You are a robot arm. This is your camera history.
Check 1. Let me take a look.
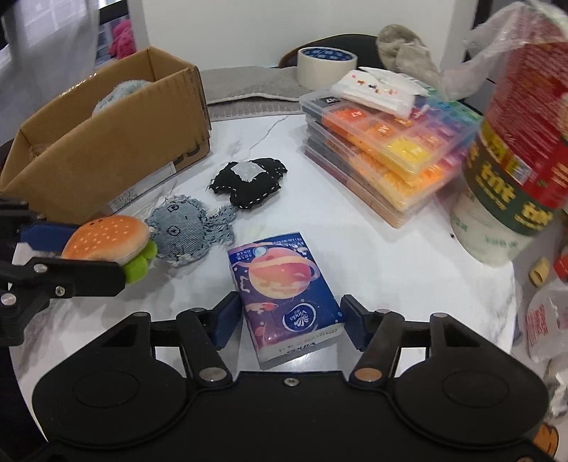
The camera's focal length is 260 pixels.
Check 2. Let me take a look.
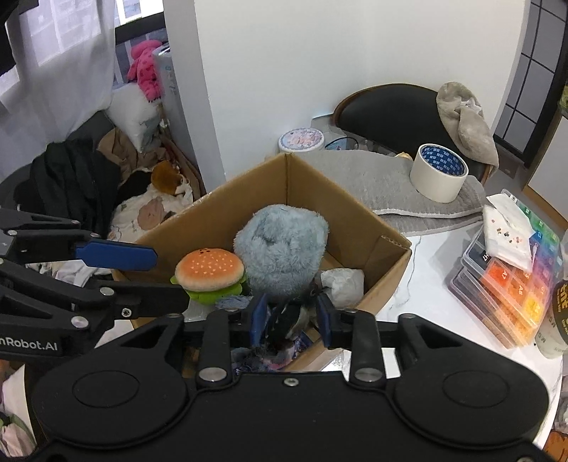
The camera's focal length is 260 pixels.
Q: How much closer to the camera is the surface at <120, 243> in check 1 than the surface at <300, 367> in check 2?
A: 1.4 in
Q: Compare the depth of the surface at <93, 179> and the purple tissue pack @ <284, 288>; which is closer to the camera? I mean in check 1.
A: the purple tissue pack @ <284, 288>
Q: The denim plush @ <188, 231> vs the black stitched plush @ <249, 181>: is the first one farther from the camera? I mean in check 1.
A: no
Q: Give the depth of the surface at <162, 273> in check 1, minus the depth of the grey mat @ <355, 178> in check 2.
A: -7.3 in
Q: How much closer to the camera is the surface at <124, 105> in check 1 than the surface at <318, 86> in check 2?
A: 21.7 in
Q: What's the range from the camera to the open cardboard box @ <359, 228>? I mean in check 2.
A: 9.1 in
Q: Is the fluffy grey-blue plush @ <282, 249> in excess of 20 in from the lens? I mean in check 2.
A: no
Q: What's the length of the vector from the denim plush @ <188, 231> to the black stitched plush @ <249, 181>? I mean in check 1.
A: 2.5 in
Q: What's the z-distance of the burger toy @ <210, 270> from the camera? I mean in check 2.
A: 8.0 in
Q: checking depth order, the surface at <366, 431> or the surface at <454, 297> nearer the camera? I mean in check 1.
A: the surface at <366, 431>
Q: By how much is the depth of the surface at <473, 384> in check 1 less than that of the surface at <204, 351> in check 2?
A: 0.9 in
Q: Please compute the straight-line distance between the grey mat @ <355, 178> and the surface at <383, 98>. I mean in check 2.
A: 20.2 in
